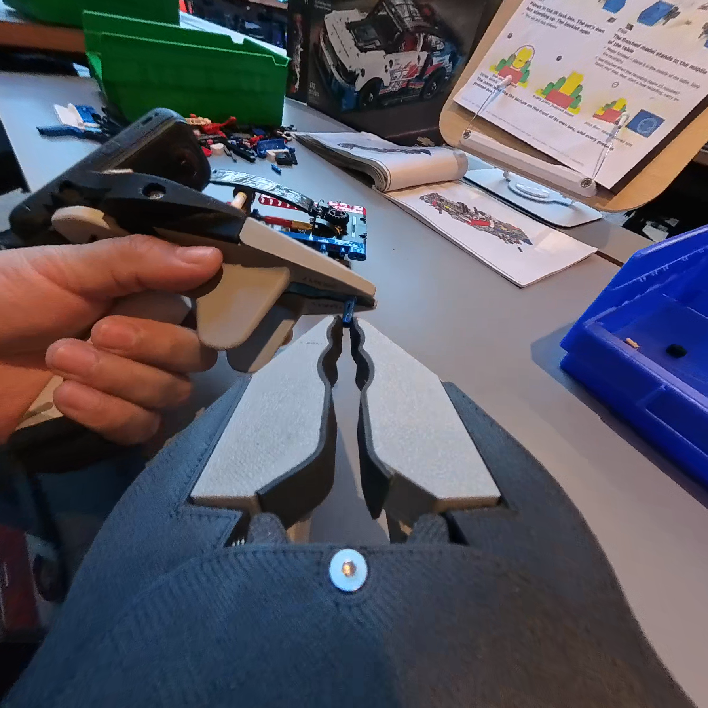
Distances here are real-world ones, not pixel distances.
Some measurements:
Q: distance between the point at (633, 393) and the point at (540, 60)?
From the point at (633, 393) to the point at (540, 60) it is 51.1 cm.
Could you work out the distance between the point at (145, 686) and the point at (535, 472)?
A straight line from the point at (145, 686) to the point at (535, 472) would be 7.4 cm long.
How far is the point at (535, 472) from where the picture was taken?
Measured from the camera, the point at (535, 472) is 7.1 cm away.
What's the depth of the point at (633, 393) in this frame?
The point at (633, 393) has a depth from the camera of 22.5 cm.
What distance separates the point at (698, 35) from the camera?
The camera sees the point at (698, 35) at a depth of 38.1 cm.
